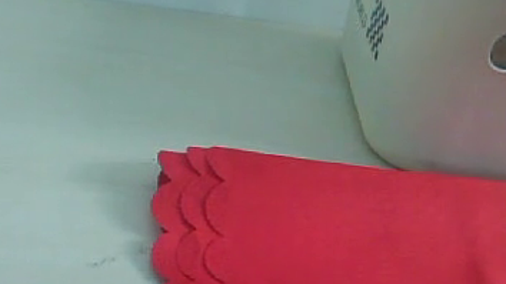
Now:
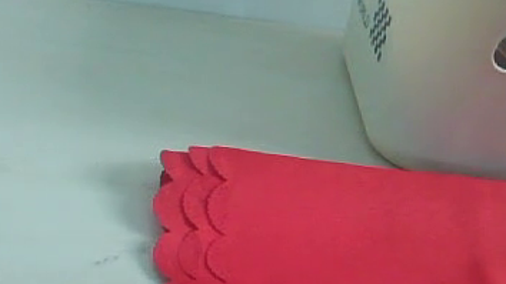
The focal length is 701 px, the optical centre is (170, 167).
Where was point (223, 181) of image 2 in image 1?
[221, 182]
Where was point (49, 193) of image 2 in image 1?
[46, 194]
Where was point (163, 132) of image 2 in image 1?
[159, 133]
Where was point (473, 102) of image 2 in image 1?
[471, 102]
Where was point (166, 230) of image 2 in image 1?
[164, 231]
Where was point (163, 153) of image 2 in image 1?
[161, 154]
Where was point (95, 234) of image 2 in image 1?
[92, 235]
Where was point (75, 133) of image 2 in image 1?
[72, 134]
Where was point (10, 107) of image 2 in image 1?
[7, 108]
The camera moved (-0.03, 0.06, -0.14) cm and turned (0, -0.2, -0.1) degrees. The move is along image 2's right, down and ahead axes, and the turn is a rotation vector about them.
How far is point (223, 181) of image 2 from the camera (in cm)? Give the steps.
In image 1: (221, 182)
Lens distortion: small
With the camera's turn undone = (221, 182) rotated by (0, 0.2, 0.1) degrees = (223, 182)
Disparity in y = 182 - 181 = 1 px, too small to triangulate
Estimated depth ≈ 41.6 cm
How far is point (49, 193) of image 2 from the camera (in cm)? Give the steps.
In image 1: (46, 194)
Lens distortion: small
With the camera's turn undone = (46, 194) rotated by (0, 0.2, 0.1) degrees = (48, 194)
Disparity in x = 48 - 49 = -1 px, too small to triangulate
Estimated depth ≈ 41.5 cm
